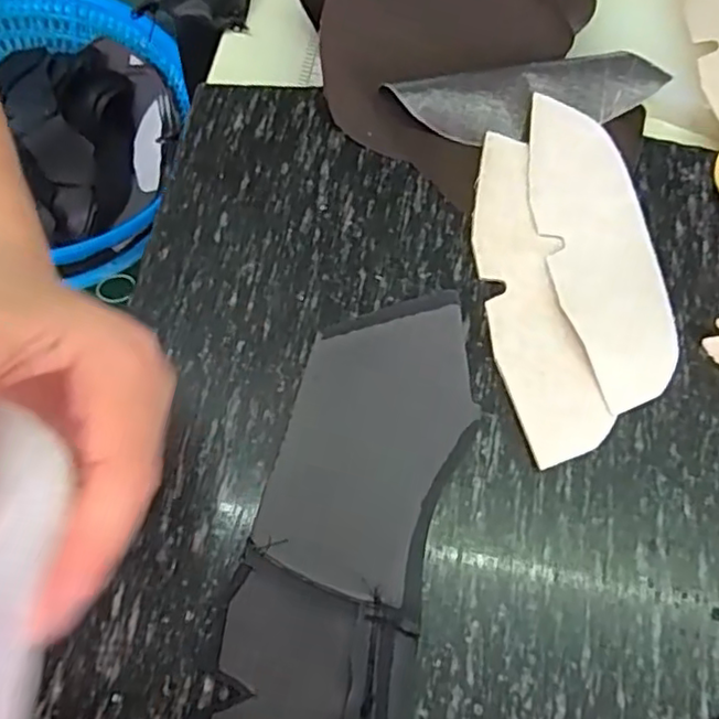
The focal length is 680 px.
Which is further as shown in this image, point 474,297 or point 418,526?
point 474,297

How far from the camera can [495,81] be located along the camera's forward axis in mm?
357

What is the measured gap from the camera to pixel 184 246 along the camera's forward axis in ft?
1.050

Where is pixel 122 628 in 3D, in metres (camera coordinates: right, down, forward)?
(-0.091, 0.103, 0.261)

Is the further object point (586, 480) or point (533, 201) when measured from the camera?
point (533, 201)

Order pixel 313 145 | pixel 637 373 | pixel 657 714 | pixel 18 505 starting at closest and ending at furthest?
pixel 18 505
pixel 657 714
pixel 637 373
pixel 313 145

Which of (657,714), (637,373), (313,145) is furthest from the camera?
(313,145)

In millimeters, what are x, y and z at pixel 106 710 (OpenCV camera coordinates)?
(-94, 130, 252)

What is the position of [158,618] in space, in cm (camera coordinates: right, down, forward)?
(-7.8, 10.0, 26.4)

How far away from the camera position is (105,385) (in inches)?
7.36

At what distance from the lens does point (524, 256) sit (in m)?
0.331

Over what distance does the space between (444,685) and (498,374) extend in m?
0.133

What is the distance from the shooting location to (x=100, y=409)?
7.22 inches

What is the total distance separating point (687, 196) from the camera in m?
0.360

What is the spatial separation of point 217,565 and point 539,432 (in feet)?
0.488

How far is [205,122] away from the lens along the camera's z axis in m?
0.348

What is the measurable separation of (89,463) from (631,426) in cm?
23.6

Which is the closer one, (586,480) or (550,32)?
(586,480)

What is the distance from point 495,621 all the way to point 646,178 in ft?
0.784

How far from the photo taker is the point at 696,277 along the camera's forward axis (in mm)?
345

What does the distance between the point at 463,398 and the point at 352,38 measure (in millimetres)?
199

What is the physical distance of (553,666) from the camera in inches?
10.73
